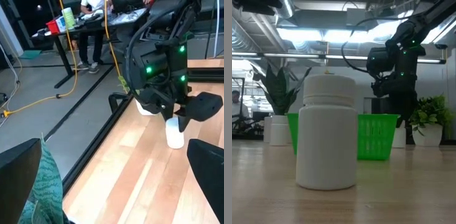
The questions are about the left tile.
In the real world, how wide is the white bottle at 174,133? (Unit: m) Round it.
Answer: 0.04 m
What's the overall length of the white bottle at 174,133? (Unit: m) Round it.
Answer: 0.08 m
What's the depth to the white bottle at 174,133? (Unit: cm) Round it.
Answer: 50 cm
